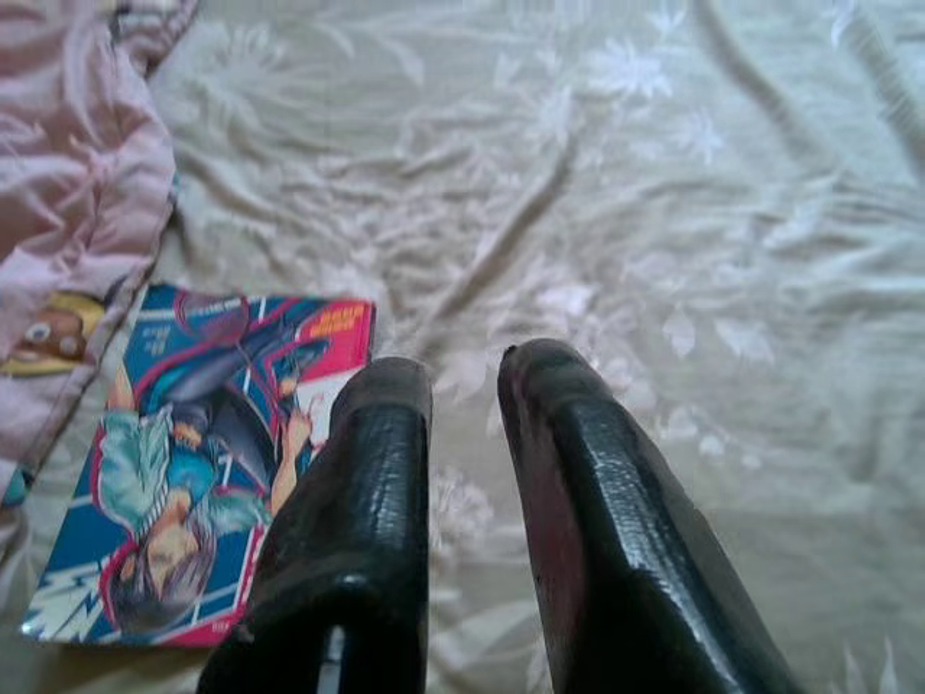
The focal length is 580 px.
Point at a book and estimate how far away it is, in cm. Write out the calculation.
Location: (229, 382)
Edge pixels: (138, 644), (268, 297)
Size in the image = √((268 − 138)² + (644 − 297)²) = 371 px
Physical size ≈ 21.0 cm
Depth = focal length × physical size / size in the image = 580 × 21.0 / 371 = 32.8 cm
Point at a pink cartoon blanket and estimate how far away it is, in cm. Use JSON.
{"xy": [84, 140], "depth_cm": 43.6}
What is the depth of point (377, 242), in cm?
43.4
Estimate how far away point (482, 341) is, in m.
0.385
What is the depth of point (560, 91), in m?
0.530
